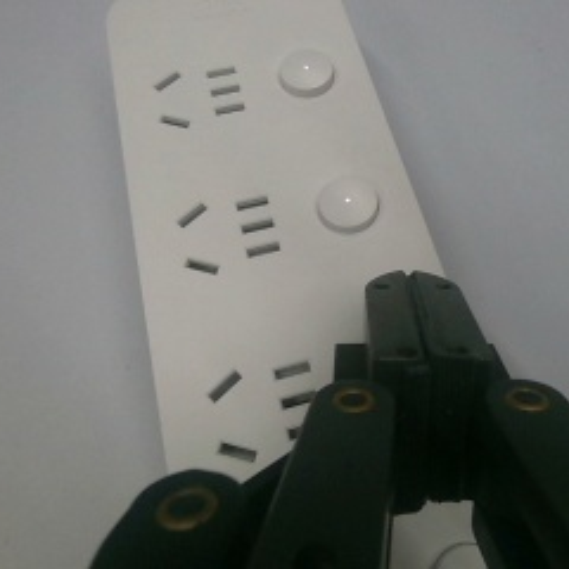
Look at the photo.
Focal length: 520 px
Determine the physical width of the round button at (307, 65). (Unit: cm)
1.4 cm
Please estimate how far the power strip at (276, 212) lies from the round button at (307, 65). (Unit: cm)
4.4 cm
Report the depth value at the power strip at (276, 212). (Unit: cm)
12.2 cm
